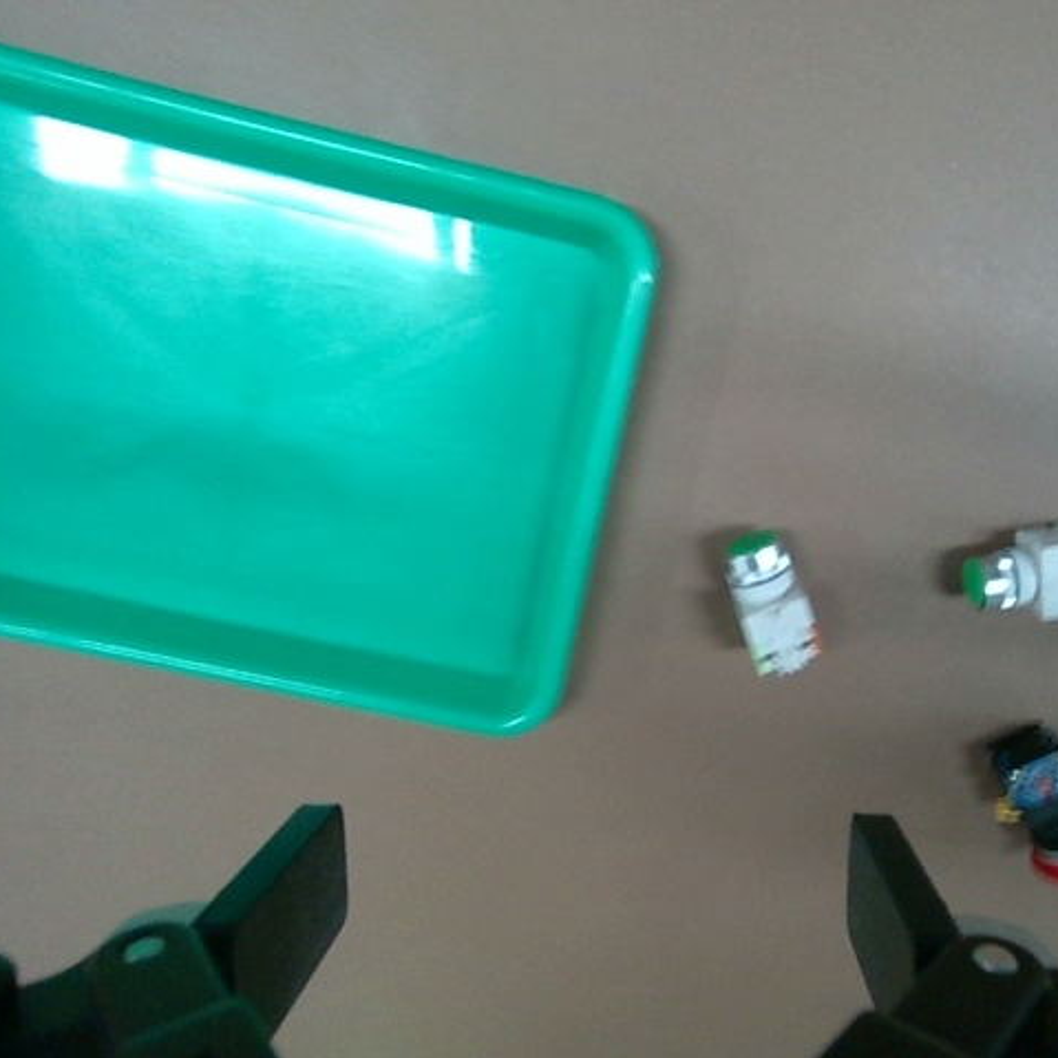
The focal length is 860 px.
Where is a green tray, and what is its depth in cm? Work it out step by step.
Position in the image: (272, 418)
Edge pixels: (180, 670), (306, 124)
Apparent size = sqrt((306 - 180)**2 + (670 - 124)**2) = 560 px
Real size ~ 25.1 cm
Distance = focal length * real size / apparent size = 860 * 25.1 / 560 = 38.5 cm
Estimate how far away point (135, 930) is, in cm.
10.6
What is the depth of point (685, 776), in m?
0.458
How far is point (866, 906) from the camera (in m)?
0.137
